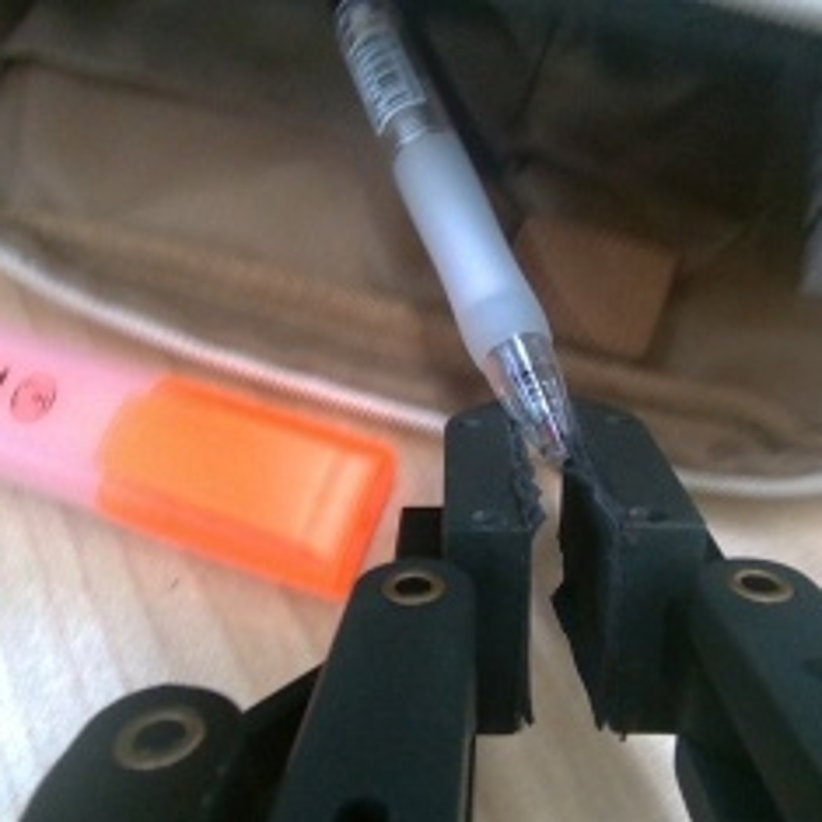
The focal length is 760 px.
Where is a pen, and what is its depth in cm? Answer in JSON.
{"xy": [449, 225], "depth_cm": 9.8}
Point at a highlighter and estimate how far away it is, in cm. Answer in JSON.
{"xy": [61, 435], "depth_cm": 11.6}
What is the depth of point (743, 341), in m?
0.121
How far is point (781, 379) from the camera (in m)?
0.118
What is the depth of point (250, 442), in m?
0.113
